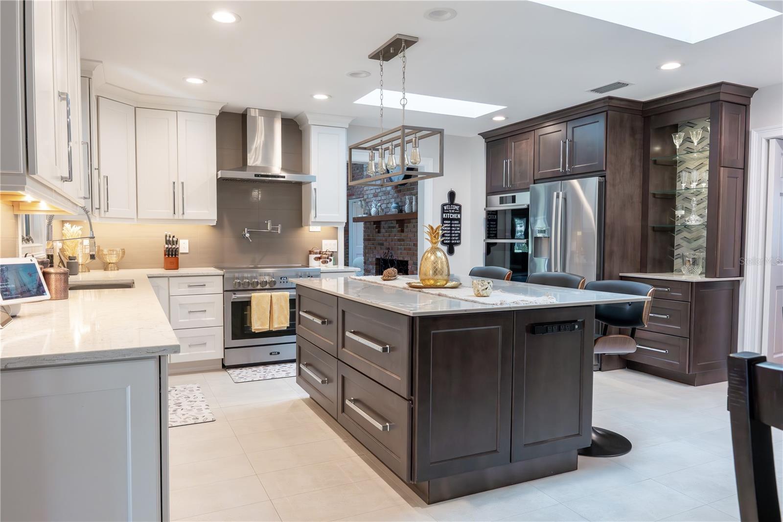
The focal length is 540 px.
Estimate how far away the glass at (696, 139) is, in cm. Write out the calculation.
Edges: (693, 128), (695, 150)
True span ≈ 20.0 cm
Span in the image = √((695 − 693)² + (150 − 128)²) = 22 px
Distance from the camera = focal length × true span ÷ span in the image = 540 × 20.0 ÷ 22 = 490.9 cm
